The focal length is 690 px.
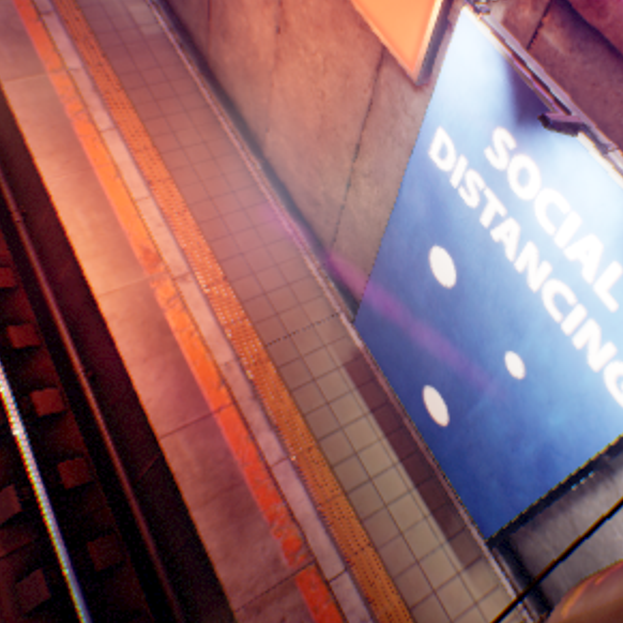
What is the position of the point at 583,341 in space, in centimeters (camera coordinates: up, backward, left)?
(-21, -433, -179)

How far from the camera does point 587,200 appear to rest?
3779mm

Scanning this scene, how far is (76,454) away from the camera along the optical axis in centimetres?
956

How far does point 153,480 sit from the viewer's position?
9.10 metres

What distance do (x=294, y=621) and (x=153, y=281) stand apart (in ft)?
14.3

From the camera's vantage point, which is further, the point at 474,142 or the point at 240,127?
the point at 240,127

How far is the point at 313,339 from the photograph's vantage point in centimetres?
923

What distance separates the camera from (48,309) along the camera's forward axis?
10.7 meters

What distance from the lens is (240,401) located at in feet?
28.7

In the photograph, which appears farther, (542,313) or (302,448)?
(302,448)

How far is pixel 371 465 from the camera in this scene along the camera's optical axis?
27.9 ft

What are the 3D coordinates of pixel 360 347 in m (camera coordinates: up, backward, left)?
(-0.45, -9.22, -0.70)

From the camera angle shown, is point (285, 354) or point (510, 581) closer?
point (510, 581)

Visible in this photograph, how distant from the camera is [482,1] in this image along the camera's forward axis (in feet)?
13.5

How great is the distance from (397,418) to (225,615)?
2746 millimetres

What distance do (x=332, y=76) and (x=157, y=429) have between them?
14.6 feet

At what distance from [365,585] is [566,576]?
2.13 m

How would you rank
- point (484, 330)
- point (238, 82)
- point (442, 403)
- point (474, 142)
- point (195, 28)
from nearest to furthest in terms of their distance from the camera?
1. point (474, 142)
2. point (484, 330)
3. point (442, 403)
4. point (238, 82)
5. point (195, 28)

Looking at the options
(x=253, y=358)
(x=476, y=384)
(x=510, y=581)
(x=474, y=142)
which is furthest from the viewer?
(x=253, y=358)

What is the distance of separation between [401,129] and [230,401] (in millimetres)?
3957

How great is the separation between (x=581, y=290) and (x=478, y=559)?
16.1 ft

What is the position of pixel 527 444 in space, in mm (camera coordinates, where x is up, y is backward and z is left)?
(-1057, -5464, -1744)

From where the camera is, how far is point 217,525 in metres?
8.07
